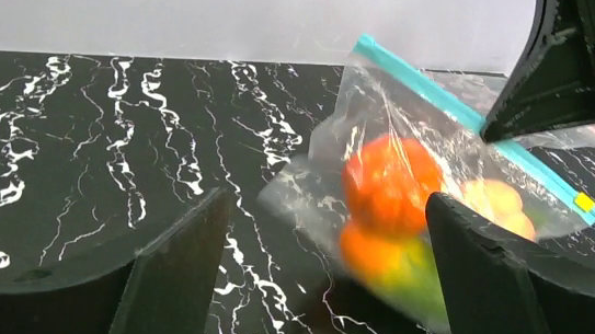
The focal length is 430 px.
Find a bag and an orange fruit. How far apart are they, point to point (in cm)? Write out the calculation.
Bag: pixel (399, 141), depth ≈ 30.2 cm
Orange fruit: pixel (391, 176), depth ≈ 29.1 cm
Difference across the image ≈ 2.5 cm
Depth difference = 30.2 - 29.1 = 1.1 cm
Total distance = sqrt(difference across the image^2 + depth difference^2) = sqrt(2.5^2 + 1.1^2) = 2.7 cm
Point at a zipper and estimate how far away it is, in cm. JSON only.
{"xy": [405, 75], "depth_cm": 30.9}
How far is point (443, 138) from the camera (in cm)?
30.5
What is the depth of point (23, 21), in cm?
51.5
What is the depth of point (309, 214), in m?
0.423
